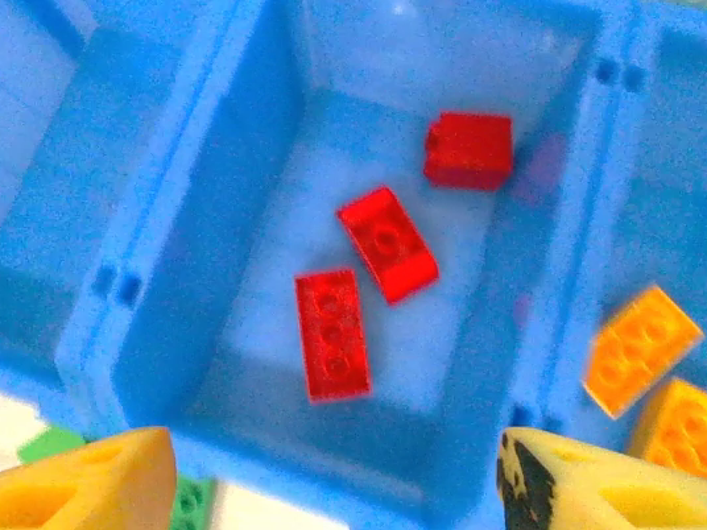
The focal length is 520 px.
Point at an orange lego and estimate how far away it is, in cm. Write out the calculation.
Location: (640, 344)
Endpoints: (588, 392), (679, 309)
Size in pixels = √((679 − 588)² + (392 − 309)²) = 123 px
Physical size ≈ 6.3 cm
Distance from the camera = focal length × physical size ÷ size in pixels = 520 × 6.3 ÷ 123 = 26.6 cm
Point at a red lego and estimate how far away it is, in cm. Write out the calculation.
Location: (393, 251)
Endpoints: (363, 197), (416, 290)
Size in pixels = √((416 − 363)² + (290 − 197)²) = 107 px
Physical size ≈ 5.8 cm
Distance from the camera = focal length × physical size ÷ size in pixels = 520 × 5.8 ÷ 107 = 28.2 cm
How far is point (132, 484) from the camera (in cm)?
7.5
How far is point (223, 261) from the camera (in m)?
0.259
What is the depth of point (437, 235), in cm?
29.4
